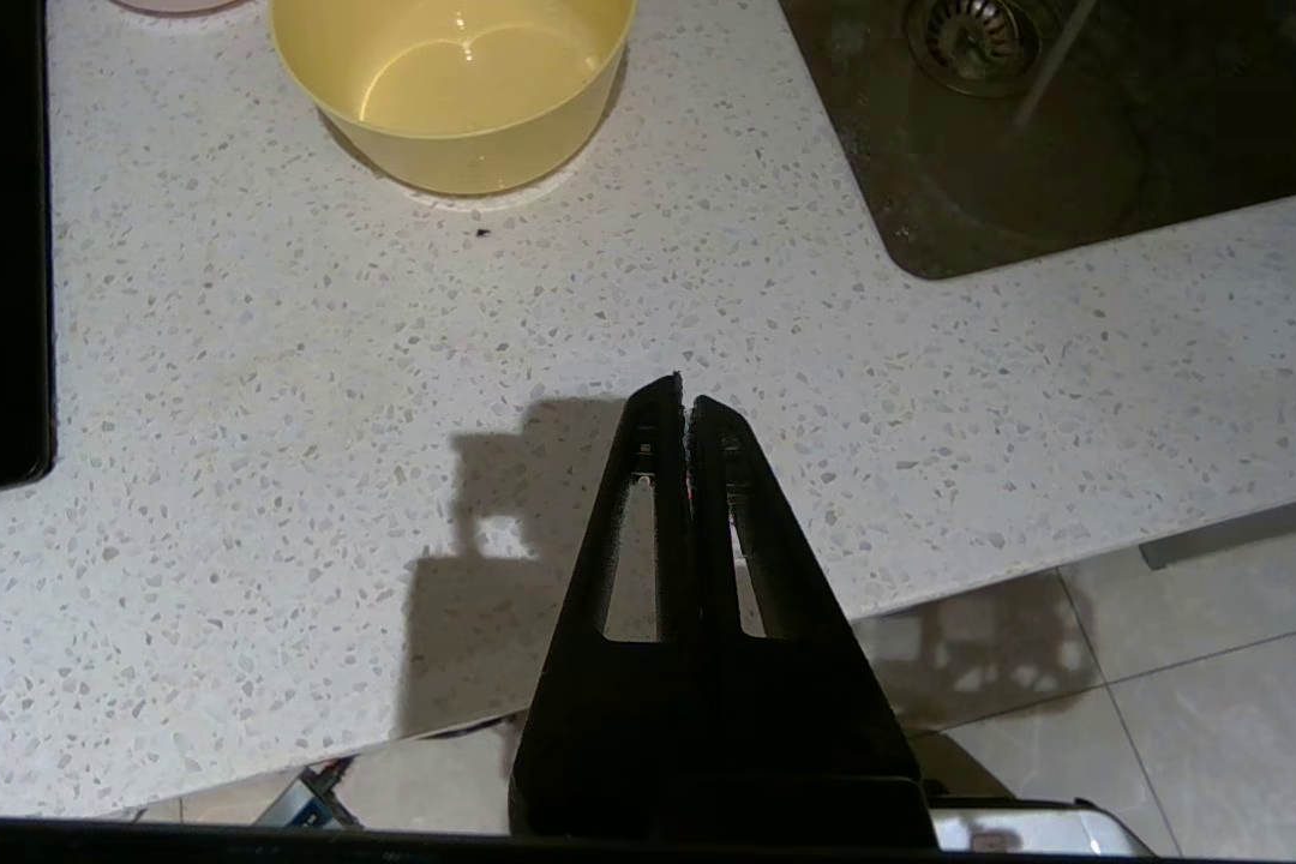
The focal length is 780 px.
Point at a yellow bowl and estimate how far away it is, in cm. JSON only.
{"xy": [460, 85], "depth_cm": 29.5}
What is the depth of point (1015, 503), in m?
0.241
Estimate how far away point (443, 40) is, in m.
0.300
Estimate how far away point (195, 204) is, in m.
0.285
